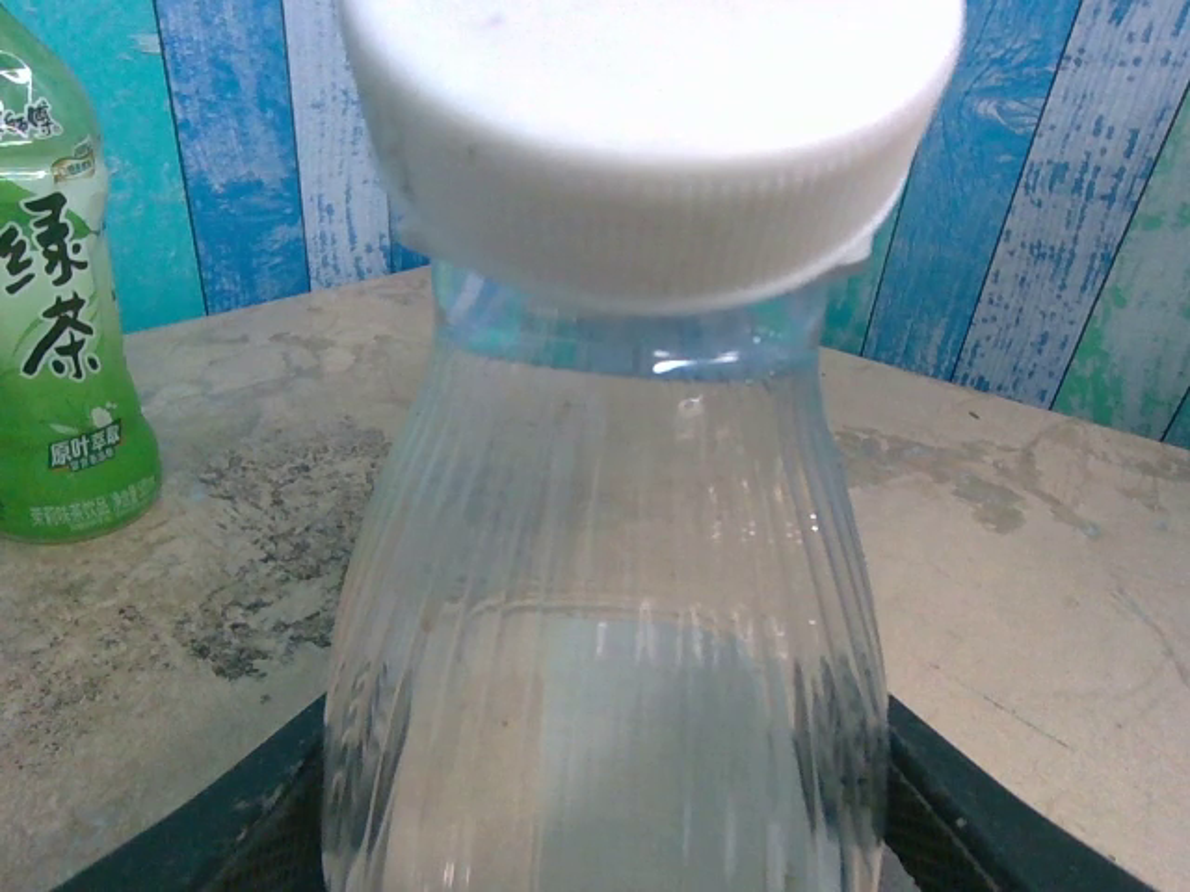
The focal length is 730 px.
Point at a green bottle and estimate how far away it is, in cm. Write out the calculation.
Position in the image: (56, 335)
Endpoints: (80, 86), (80, 537)
Apparent span = 537 - 86 = 451 px
True span: about 17.3 cm
Distance = focal length * true span / apparent span = 730 * 17.3 / 451 = 28.0 cm
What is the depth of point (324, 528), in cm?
32.6
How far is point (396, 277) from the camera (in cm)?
67.3
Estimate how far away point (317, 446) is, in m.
0.389
